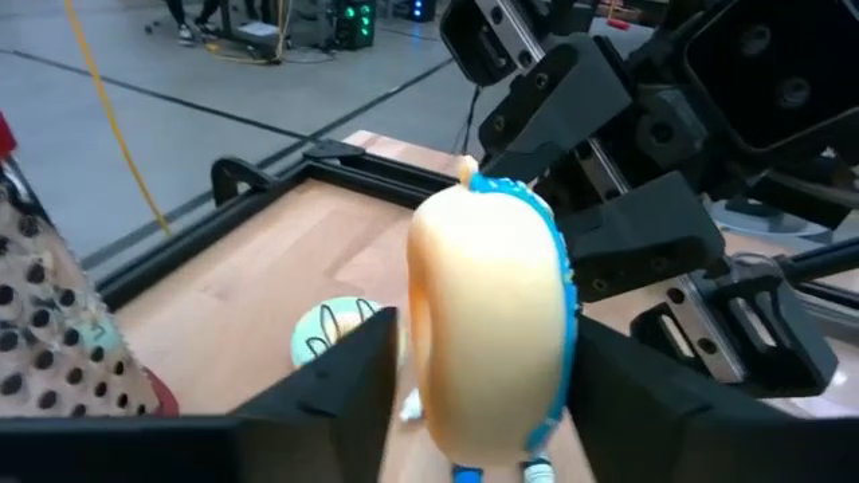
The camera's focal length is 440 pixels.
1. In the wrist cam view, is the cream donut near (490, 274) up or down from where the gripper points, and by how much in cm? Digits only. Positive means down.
-2.2
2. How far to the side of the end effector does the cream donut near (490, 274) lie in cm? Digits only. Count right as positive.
0.1
